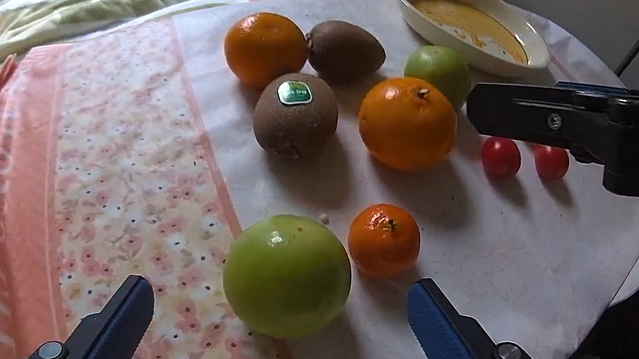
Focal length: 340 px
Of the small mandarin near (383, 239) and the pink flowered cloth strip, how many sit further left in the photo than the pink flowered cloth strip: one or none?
None
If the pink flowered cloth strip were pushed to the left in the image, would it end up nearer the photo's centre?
No
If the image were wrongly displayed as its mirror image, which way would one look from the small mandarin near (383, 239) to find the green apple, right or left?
Right
